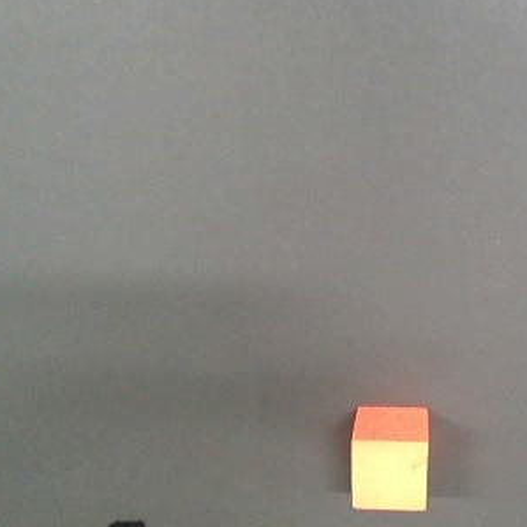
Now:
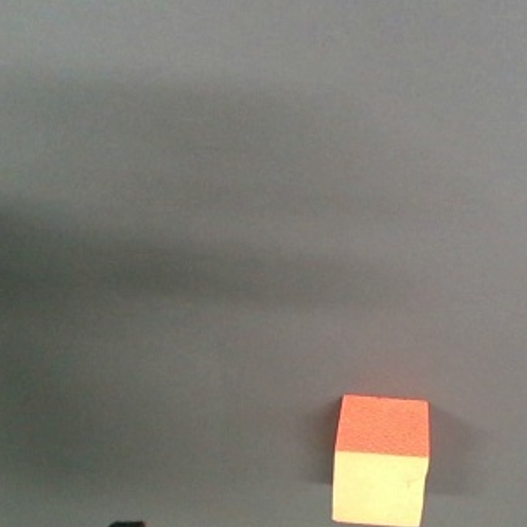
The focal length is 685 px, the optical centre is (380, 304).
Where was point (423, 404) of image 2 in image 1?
[424, 410]
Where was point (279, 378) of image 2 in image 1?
[305, 394]
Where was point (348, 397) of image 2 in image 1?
[360, 408]
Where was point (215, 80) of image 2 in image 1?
[252, 156]
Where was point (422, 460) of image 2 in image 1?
[423, 445]
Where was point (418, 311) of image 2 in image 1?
[414, 328]
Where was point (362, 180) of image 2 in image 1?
[362, 224]
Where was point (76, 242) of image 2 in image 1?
[146, 287]
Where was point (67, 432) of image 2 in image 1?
[132, 455]
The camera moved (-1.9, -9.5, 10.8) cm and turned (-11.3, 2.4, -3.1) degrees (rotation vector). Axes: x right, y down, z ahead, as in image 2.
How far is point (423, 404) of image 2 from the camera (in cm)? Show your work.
In image 1: (424, 410)
Lens distortion: small
Corrected for the turn = (424, 410) rotated by (11.3, -2.4, 3.1) degrees = (393, 275)
Parallax in y = 275 − 404 = -129 px
Pixels from centre = 275 − 304 = -29 px
Depth = (focal length × move down − pixels from centre × move ahead) ÷ parallax = (685 × (-9.5) − (-29) × 10.8) ÷ (-129) = (-6507.5 − (-313.2)) ÷ (-129) = -6194.3 ÷ (-129) = 48.0 cm
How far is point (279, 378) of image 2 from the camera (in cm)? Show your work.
In image 1: (305, 394)
Lens distortion: small
Corrected for the turn = (305, 394) rotated by (11.3, -2.4, 3.1) degrees = (275, 254)
Parallax in y = 254 − 378 = -124 px
Pixels from centre = 254 − 304 = -50 px
Depth = (focal length × move down − pixels from centre × move ahead) ÷ parallax = (685 × (-9.5) − (-50) × 10.8) ÷ (-124) = (-6507.5 − (-540)) ÷ (-124) = -5967.5 ÷ (-124) = 48.1 cm
